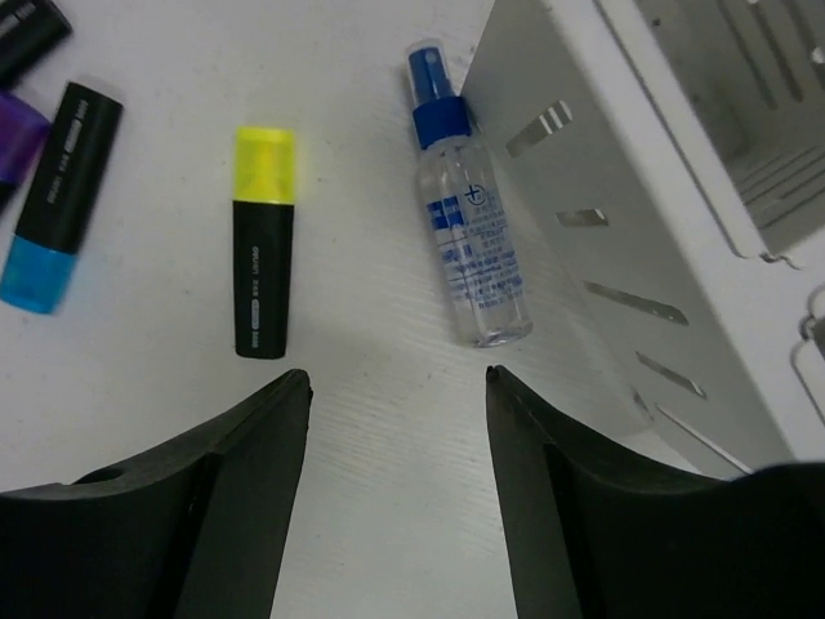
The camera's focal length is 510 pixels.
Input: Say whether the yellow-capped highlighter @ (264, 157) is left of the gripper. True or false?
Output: True
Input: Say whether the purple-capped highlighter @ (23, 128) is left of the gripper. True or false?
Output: True
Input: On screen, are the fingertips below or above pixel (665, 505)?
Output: Above
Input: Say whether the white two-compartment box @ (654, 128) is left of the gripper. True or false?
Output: False
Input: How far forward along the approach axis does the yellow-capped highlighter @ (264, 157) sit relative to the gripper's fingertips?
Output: Approx. 11.1 cm
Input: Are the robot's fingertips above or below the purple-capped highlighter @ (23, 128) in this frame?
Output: Below
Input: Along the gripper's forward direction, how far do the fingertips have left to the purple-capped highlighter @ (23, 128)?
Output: Approx. 12.0 cm
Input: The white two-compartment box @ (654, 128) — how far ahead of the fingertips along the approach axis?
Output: Approx. 2.1 cm
